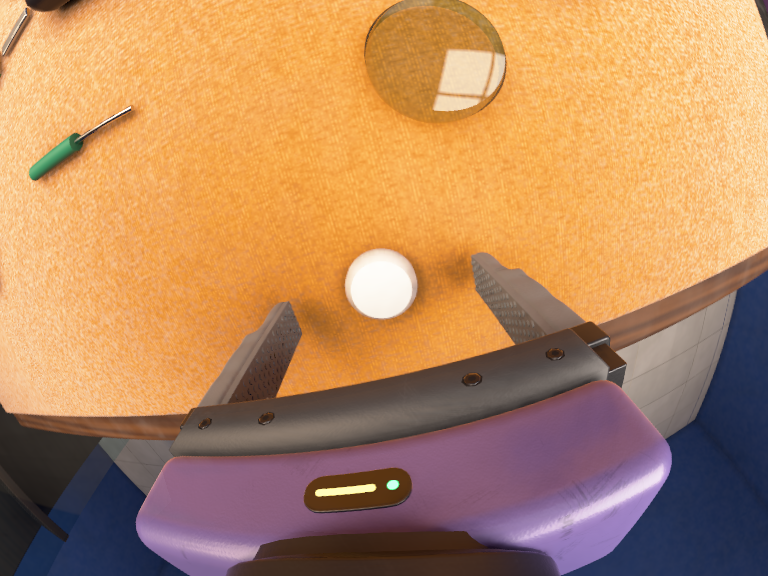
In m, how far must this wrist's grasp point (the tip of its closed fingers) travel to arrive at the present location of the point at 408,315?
0.030

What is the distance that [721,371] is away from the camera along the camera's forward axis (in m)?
1.201

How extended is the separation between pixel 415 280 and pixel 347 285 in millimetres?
41

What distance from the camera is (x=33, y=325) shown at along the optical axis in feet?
0.689

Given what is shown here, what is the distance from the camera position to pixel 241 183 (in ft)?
0.567

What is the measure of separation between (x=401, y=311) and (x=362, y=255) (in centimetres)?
4.1

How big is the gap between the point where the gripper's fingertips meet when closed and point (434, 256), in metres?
0.041

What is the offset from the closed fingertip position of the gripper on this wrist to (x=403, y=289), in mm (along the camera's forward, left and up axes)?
(-2, -12, 4)

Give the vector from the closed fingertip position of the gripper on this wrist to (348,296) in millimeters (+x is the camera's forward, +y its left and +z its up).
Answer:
(5, 21, 0)

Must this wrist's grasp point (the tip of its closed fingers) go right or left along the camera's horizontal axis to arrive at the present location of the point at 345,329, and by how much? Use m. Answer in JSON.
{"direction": "left", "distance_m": 0.025}

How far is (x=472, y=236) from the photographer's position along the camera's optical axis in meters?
0.188

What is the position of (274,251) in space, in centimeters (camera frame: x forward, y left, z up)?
(18.9, 6.9, 2.3)

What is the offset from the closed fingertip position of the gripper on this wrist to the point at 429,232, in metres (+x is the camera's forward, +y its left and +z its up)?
(0.001, -0.028, 0.038)

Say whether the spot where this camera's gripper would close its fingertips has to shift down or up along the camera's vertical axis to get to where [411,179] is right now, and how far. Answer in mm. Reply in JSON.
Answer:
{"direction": "up", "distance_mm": 68}

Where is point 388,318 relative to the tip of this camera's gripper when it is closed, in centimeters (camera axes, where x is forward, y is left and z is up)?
(1.1, -0.4, -1.4)

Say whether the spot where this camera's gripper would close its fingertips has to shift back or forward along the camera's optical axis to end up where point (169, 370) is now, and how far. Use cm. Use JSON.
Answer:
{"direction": "forward", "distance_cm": 3.9}

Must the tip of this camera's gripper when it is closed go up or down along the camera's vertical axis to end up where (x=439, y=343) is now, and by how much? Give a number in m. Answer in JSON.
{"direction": "down", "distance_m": 0.034}

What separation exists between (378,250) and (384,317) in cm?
4.1

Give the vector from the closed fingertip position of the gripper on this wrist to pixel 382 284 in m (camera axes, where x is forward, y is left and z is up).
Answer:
(-0.004, 0.000, 0.007)

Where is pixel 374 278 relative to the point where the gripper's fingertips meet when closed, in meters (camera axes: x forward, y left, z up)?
(-0.005, 0.005, 0.010)
